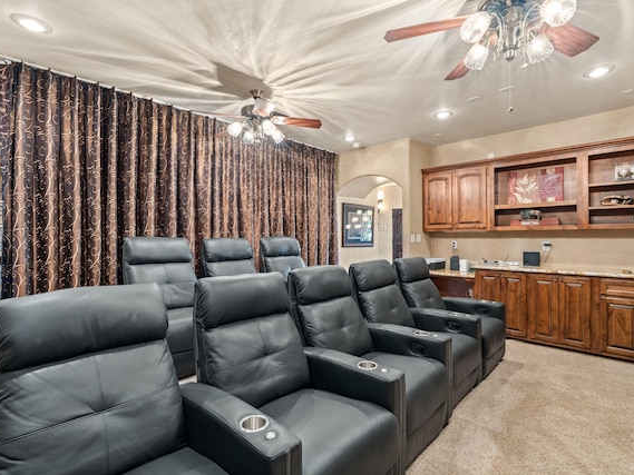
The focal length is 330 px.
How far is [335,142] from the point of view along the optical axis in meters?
5.35

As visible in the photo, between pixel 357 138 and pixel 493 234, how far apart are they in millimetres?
2486

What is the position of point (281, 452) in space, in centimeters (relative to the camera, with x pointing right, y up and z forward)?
(-11, -68, 105)

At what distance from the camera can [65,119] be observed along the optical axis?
317 centimetres

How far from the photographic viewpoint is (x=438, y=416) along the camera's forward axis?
209 centimetres

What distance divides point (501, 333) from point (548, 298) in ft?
3.65

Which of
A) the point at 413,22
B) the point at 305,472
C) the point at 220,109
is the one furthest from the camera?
the point at 220,109

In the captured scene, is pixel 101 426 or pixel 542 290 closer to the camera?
pixel 101 426

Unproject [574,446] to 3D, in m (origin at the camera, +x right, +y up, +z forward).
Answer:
(1.60, -1.30, 2.02)

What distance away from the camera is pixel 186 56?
9.05 ft

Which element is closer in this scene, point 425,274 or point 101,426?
point 101,426

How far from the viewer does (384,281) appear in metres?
2.86

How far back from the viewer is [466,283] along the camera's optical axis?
4.50m

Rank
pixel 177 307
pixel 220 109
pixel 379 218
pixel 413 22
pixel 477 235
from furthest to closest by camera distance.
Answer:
1. pixel 379 218
2. pixel 477 235
3. pixel 220 109
4. pixel 177 307
5. pixel 413 22

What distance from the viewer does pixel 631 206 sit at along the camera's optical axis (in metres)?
3.55

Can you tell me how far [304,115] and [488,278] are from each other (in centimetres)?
310

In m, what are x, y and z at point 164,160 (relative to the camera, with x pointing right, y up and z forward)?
(-1.76, 0.89, 3.87)

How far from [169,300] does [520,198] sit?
4.60 m

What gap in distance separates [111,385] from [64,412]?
0.15m

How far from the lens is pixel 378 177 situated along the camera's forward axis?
573 cm

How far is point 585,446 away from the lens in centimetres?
202

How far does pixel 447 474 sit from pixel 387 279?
1.43 m
